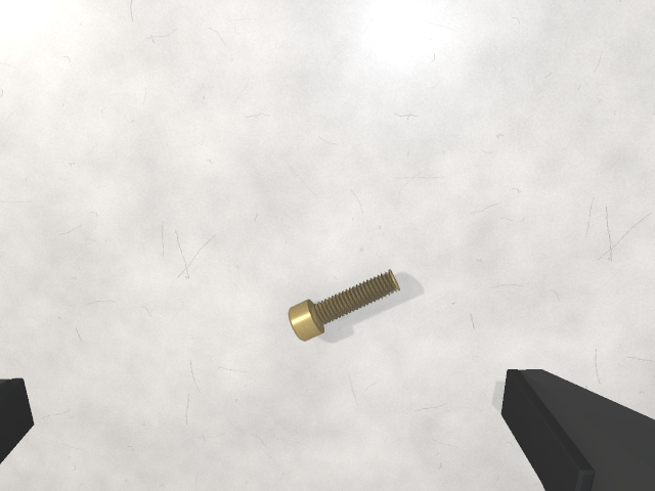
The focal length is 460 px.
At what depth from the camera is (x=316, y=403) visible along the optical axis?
249 millimetres

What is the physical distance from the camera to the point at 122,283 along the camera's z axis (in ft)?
0.799

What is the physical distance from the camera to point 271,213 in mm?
230

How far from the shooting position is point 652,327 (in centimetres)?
22.7

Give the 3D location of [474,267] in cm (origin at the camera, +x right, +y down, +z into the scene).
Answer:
(7.3, 1.1, 22.8)

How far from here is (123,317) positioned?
0.247m

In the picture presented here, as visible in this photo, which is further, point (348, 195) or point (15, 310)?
point (15, 310)

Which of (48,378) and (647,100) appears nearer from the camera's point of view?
(647,100)

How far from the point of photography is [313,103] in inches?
8.58

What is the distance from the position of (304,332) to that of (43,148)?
16.1cm

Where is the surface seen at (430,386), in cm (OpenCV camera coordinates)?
(5.4, 7.4, 24.2)

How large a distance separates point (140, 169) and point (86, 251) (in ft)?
0.177

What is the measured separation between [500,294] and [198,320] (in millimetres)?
158

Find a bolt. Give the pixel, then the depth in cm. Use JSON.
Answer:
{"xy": [318, 314], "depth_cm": 22.4}

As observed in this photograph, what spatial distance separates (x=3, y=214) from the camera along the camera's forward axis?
9.47 inches

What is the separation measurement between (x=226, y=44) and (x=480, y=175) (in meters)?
0.135

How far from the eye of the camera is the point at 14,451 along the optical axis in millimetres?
270

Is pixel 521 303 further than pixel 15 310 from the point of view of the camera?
No
